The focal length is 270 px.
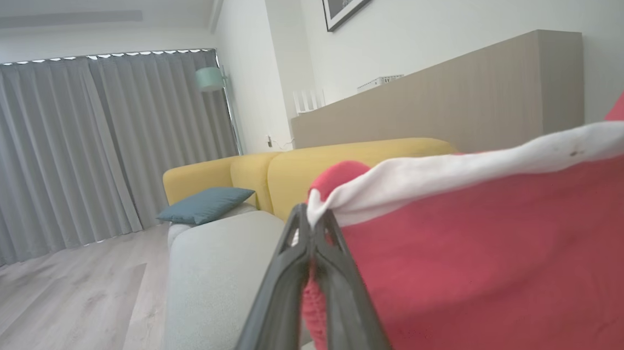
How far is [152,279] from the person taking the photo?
1726 mm

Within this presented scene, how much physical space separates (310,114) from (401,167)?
1600 mm

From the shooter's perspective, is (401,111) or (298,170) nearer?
(401,111)

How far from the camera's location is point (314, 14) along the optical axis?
1.852 meters

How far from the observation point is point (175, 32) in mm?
3340

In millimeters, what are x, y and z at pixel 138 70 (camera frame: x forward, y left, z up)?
(3206, 2083, 1258)

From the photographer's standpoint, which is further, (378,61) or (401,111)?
(378,61)

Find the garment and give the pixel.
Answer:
[480,275]

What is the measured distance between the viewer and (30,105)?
2.717m

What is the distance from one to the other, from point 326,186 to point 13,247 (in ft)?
13.783

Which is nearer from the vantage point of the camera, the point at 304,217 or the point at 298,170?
the point at 304,217

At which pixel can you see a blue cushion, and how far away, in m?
[206, 204], 1.655 m

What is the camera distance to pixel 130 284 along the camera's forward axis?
1.720 meters

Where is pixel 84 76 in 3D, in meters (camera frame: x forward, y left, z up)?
(2.935, 2.549, 1.114)

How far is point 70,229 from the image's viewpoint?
2.908m

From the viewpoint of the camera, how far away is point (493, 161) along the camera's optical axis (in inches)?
3.80

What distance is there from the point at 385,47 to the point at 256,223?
3.589 ft

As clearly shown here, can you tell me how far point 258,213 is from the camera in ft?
5.153

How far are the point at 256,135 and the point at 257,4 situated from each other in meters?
1.168
